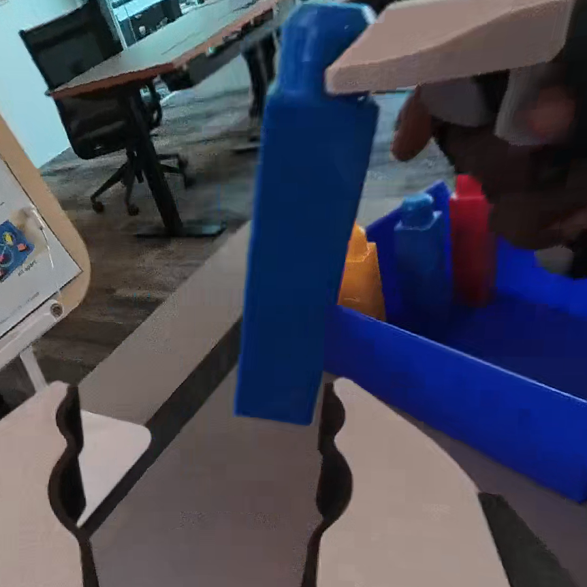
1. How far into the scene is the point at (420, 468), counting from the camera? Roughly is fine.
Approximately 10 centimetres.
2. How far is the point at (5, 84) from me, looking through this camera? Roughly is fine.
Approximately 486 centimetres.
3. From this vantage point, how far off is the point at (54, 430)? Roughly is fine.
Approximately 10 centimetres.
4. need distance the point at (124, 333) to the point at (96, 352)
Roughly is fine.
Approximately 14 centimetres.
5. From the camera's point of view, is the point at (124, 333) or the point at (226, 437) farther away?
The point at (124, 333).
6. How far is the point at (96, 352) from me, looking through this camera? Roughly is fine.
Approximately 210 centimetres.
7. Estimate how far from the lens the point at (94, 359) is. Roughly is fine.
Approximately 206 centimetres.
